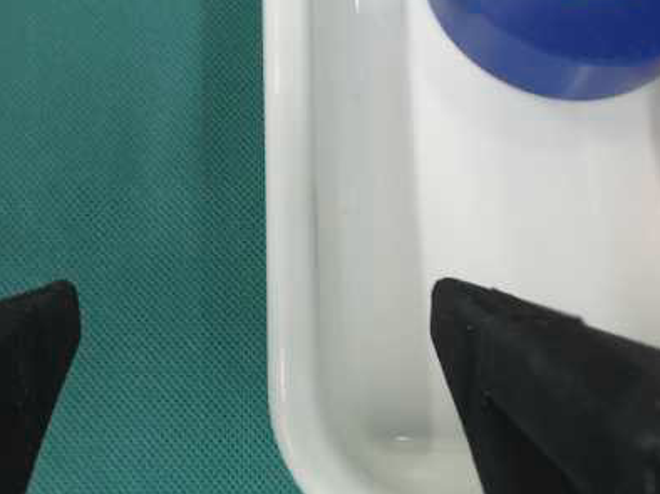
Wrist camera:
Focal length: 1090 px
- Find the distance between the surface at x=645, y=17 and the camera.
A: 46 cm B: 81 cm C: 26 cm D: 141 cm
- C: 26 cm
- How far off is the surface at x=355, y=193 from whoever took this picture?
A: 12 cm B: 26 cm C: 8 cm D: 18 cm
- B: 26 cm
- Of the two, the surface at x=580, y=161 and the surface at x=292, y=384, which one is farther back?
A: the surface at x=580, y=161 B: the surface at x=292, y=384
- A: the surface at x=580, y=161
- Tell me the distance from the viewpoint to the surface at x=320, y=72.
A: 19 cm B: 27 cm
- B: 27 cm
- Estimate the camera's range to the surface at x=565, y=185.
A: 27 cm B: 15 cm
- A: 27 cm
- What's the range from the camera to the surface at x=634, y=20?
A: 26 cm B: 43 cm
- A: 26 cm
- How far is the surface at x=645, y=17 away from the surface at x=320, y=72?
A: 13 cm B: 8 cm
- B: 8 cm
